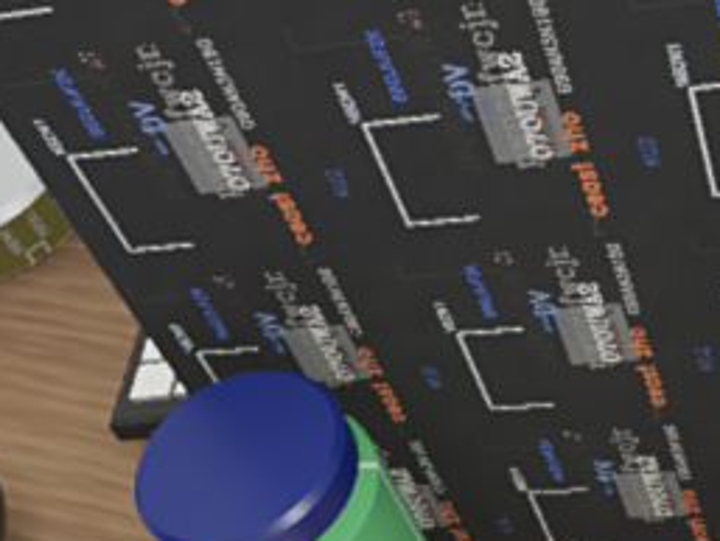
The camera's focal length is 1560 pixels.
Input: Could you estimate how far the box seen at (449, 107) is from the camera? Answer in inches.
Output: Depth: 14.6 in.
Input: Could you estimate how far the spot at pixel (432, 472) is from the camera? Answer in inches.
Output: Depth: 19.3 in.
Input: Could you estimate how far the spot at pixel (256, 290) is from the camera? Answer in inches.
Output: Depth: 17.2 in.
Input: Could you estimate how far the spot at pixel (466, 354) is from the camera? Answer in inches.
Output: Depth: 17.4 in.
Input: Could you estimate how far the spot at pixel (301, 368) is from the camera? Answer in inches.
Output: Depth: 18.1 in.
